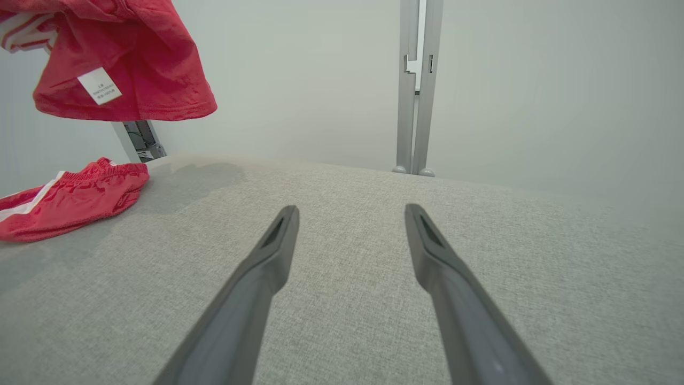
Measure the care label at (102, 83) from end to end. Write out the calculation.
Real size: about 2.7 cm
Opposite edges: (89, 94), (110, 77)
Apparent size = sqrt((110 - 89)^2 + (94 - 77)^2) = 27 px
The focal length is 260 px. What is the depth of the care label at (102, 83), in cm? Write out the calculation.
Distance from the camera = focal length * real size / apparent size = 260 * 2.7 / 27 = 26.0 cm
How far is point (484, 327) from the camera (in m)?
0.059
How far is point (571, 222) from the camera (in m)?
0.257
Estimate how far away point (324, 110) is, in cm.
71.3
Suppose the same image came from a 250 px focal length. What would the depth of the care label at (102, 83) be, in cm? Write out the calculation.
Distance from the camera = focal length * real size / apparent size = 250 * 2.7 / 27 = 25.0 cm
